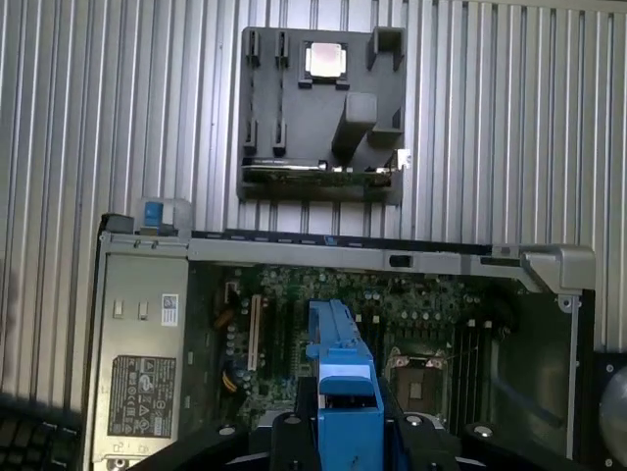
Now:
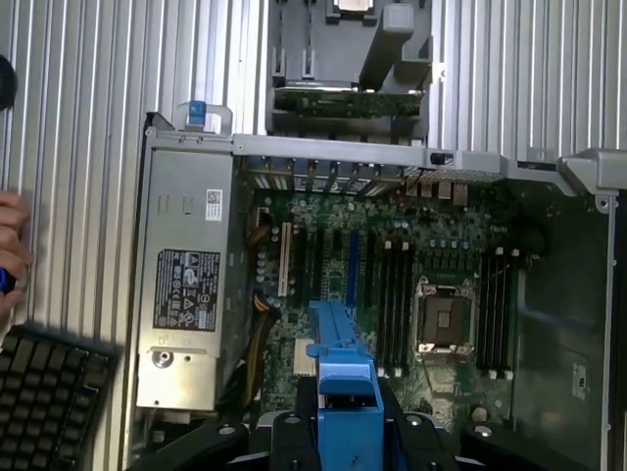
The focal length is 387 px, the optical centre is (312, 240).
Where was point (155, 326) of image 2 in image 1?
[109, 433]
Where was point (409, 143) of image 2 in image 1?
[382, 212]
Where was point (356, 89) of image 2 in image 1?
[323, 167]
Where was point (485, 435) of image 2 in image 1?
on the gripper
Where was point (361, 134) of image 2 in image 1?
[334, 201]
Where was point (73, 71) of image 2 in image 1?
[43, 137]
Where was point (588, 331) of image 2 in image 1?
[553, 424]
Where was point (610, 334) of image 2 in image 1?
[573, 435]
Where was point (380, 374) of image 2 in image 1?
hidden
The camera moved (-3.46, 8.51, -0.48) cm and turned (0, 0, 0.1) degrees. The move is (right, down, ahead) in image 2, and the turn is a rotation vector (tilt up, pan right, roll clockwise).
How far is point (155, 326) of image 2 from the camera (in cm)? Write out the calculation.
In image 1: (109, 433)
Lens distortion: small
Corrected for the turn = (109, 433) rotated by (0, 0, -0.1) degrees = (109, 433)
Parallax in y = 433 - 326 = 107 px
Pixels from centre = 433 - 240 = 193 px
Depth = (focal length * move down - pixels from centre * move ahead) / parallax = (387 * 8.51 - 193 * (-0.48)) / 107 = (3293.37 - (-92.64)) / 107 = 3386.01 / 107 = 31.6 cm
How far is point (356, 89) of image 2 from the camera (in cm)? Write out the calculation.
In image 1: (323, 167)
Lens distortion: small
Corrected for the turn = (323, 167) rotated by (0, 0, -0.1) degrees = (323, 167)
Parallax in y = 167 - 89 = 78 px
Pixels from centre = 167 - 240 = -73 px
Depth = (focal length * move down - pixels from centre * move ahead) / parallax = (387 * 8.51 - (-73) * (-0.48)) / 78 = (3293.37 - 35.04) / 78 = 3258.33 / 78 = 41.8 cm
